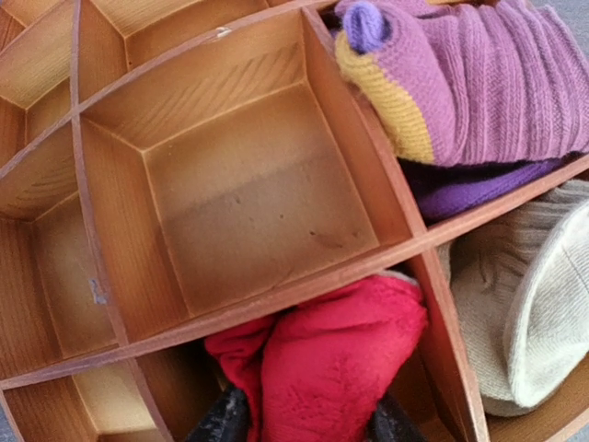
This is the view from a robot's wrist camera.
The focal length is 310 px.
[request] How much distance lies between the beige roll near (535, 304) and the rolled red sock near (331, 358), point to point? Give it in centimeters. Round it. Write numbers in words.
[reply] six centimetres
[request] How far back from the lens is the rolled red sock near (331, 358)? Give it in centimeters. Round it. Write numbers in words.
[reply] seven centimetres
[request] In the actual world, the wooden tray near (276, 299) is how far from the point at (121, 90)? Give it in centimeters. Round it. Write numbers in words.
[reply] eight centimetres
